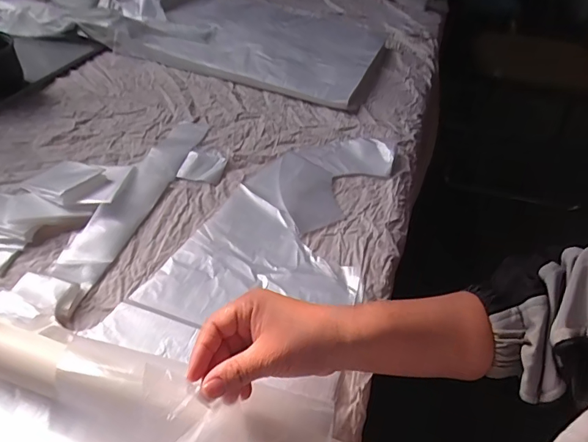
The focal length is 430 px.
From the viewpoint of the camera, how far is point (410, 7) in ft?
3.54

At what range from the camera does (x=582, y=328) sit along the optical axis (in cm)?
29.9

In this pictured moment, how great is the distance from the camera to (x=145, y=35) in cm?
79.3

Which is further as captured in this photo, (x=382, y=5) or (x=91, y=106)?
(x=382, y=5)

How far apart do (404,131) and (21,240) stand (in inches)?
21.71

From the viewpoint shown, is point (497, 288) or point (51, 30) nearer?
point (497, 288)

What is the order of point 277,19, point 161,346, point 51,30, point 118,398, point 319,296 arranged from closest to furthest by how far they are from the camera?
point 118,398 → point 161,346 → point 319,296 → point 51,30 → point 277,19

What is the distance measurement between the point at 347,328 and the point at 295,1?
988 mm

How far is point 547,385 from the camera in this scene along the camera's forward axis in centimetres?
30.8

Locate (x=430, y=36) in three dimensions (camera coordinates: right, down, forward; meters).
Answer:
(0.327, -0.441, 1.020)

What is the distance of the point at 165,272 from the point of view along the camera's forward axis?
444 mm

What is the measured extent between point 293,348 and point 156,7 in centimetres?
80.0

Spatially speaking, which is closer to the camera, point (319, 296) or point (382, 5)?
point (319, 296)

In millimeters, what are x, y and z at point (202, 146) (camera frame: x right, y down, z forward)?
(-129, -105, 603)

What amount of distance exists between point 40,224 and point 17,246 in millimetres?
31

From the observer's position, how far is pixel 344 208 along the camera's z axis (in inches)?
21.53

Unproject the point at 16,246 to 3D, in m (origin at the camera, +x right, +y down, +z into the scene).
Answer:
(-0.293, 0.027, 0.450)

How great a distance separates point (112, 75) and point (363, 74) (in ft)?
1.44

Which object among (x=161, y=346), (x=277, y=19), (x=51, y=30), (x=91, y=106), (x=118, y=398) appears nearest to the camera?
(x=118, y=398)

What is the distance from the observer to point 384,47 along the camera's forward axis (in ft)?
2.97

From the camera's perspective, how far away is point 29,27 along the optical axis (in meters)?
0.81

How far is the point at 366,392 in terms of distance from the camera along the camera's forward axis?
0.38m

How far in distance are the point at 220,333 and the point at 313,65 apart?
2.006 ft
